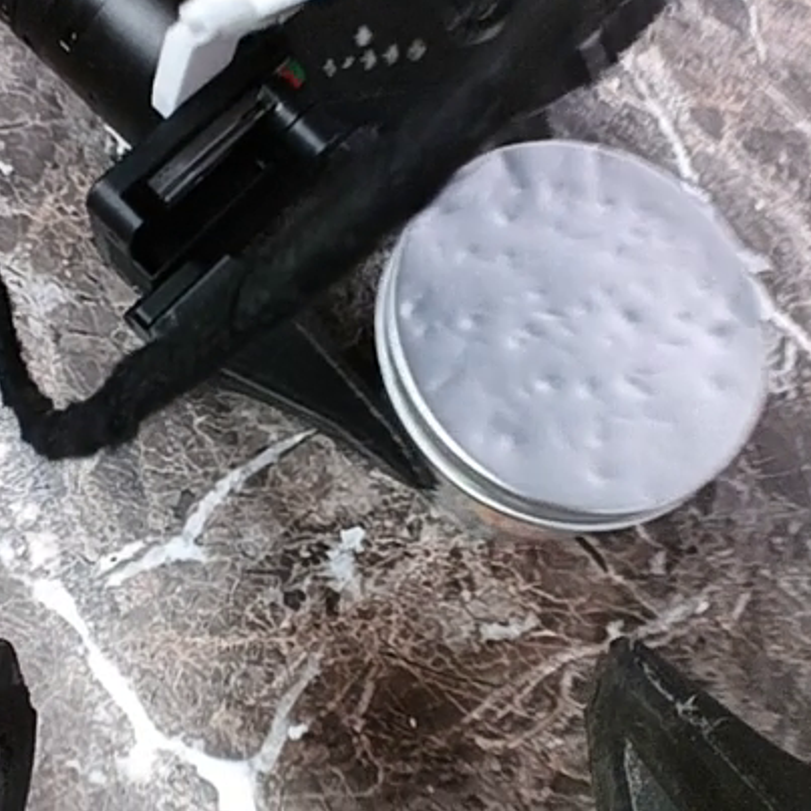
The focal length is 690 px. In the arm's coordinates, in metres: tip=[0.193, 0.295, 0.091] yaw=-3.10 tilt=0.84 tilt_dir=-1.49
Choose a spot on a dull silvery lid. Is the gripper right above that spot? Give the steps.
Dull silvery lid: at (574, 335)
Where the gripper would land: (325, 653)
Error right in the image ≈ 0.051 m
Error up in the image ≈ 0.061 m
Image right, in the arm's axes = (cos(yaw), sin(yaw)) = (cos(-3.10), sin(-3.10)) = (-0.999, -0.042)
Image up, in the arm's axes = (-sin(yaw), cos(yaw)) = (0.042, -0.999)
Move = error right × image right + error up × image up = 0.051 × (-0.999, -0.042) + 0.061 × (0.042, -0.999) = (-0.048, -0.063) m
New position = tip + move = (0.193, 0.295) + (-0.048, -0.063) = (0.145, 0.232) m
Distance to move = √((-0.048)² + (-0.063)²) = 0.079 m
Lined up (within 0.02 m)? 0.079 ≥ 0.02, so no
